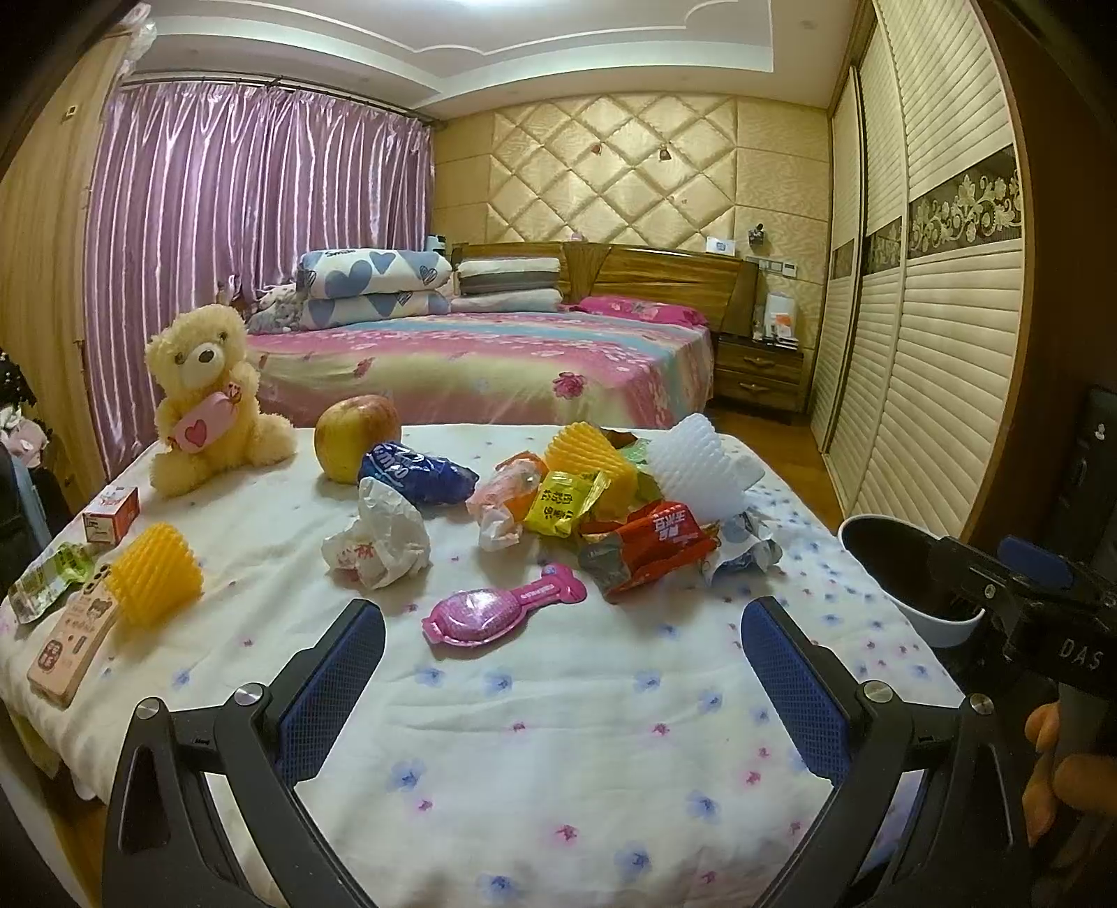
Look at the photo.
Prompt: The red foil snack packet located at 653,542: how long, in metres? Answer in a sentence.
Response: Measured along its longest side, the red foil snack packet located at 653,542 is about 0.082 m.

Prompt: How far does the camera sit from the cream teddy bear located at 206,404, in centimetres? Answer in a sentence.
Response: The range from the camera to the cream teddy bear located at 206,404 is 33.5 cm.

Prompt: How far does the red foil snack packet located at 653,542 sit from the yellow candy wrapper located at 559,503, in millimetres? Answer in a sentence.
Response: From the yellow candy wrapper located at 559,503 to the red foil snack packet located at 653,542 it is 77 mm.

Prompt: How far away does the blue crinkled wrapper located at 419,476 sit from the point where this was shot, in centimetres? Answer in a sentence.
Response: The blue crinkled wrapper located at 419,476 lies at roughly 34.2 cm from the camera.

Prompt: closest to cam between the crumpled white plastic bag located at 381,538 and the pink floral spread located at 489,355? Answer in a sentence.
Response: Of the crumpled white plastic bag located at 381,538 and the pink floral spread located at 489,355, the lower depth value goes to the crumpled white plastic bag.

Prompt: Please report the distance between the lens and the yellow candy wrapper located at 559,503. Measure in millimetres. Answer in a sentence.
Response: The camera sees the yellow candy wrapper located at 559,503 at a depth of 305 mm.

